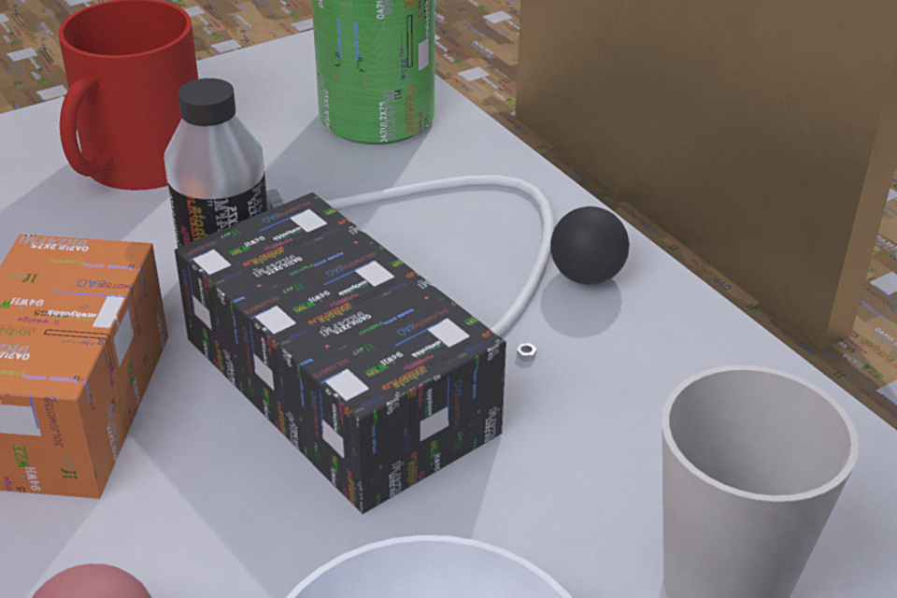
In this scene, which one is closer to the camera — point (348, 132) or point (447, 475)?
point (447, 475)

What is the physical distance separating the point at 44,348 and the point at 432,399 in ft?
0.618

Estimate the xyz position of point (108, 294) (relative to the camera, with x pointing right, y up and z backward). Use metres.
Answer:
(-0.173, 0.002, -0.651)

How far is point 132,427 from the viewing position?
0.672 metres

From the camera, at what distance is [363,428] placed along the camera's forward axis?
591 mm

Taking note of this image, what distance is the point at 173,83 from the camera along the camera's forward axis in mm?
814

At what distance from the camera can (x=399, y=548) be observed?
1.807 feet

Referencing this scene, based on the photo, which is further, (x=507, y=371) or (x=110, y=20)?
(x=110, y=20)

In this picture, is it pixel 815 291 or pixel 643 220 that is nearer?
pixel 815 291

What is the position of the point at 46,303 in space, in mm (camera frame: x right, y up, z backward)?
(-203, -2, -645)

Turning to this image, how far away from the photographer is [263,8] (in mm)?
2599

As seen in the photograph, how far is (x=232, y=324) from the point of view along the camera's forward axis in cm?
66.3

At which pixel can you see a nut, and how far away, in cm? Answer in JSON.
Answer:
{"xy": [526, 348], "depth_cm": 72.1}

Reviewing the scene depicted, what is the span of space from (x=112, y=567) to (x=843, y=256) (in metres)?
1.328

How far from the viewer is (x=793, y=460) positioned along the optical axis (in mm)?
570

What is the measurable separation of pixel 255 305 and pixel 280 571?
136 millimetres

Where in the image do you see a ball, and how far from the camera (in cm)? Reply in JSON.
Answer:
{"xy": [590, 245], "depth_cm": 73.9}

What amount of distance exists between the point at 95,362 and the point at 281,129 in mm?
337

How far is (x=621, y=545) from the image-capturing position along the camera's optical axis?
612 mm
